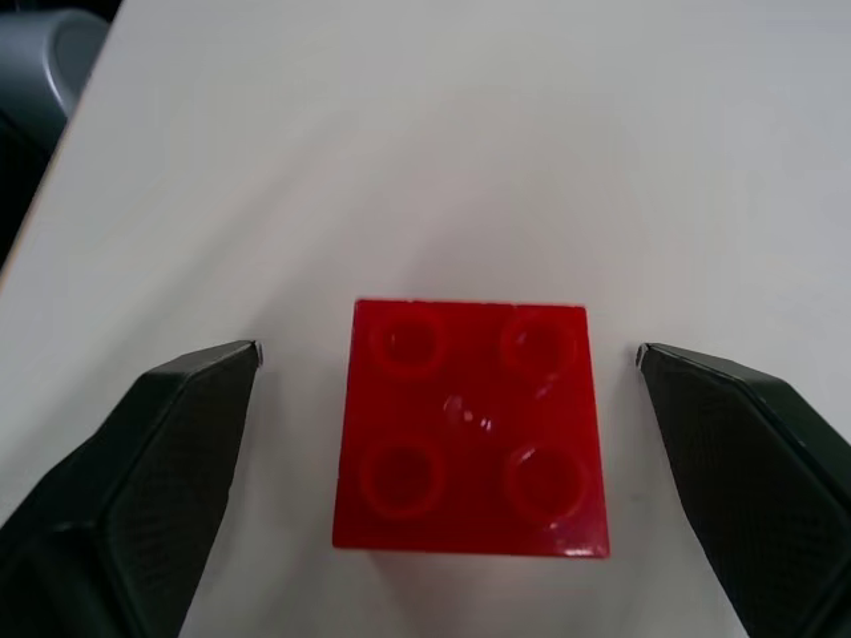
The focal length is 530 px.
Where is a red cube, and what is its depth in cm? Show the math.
Location: (471, 451)
Endpoints: (345, 422), (597, 432)
Size in pixels = sqrt((597 - 345)^2 + (432 - 422)^2) = 252 px
Actual size: about 3.3 cm
Depth = focal length * actual size / size in pixels = 530 * 3.3 / 252 = 6.9 cm
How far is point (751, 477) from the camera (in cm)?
6.8
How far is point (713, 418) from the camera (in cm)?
7.6
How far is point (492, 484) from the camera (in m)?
0.066
